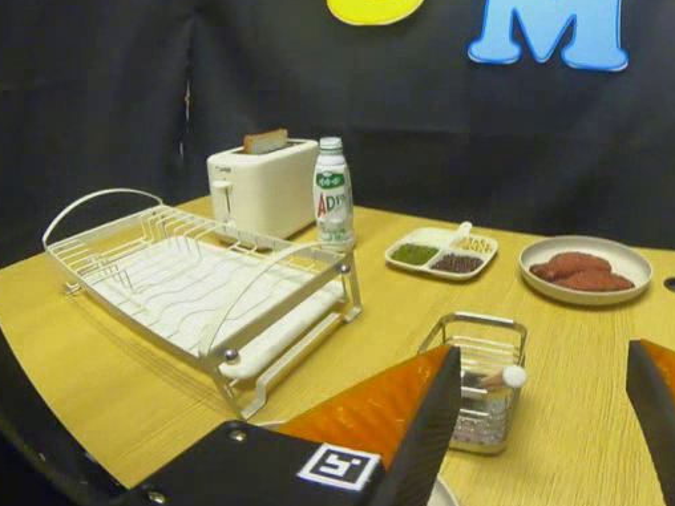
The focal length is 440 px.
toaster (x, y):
(263, 186)
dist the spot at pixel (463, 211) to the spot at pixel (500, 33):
46.0 centimetres
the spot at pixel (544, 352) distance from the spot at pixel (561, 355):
1.9 centimetres
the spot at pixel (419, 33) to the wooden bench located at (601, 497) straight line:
97.1 centimetres
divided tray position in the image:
(441, 253)
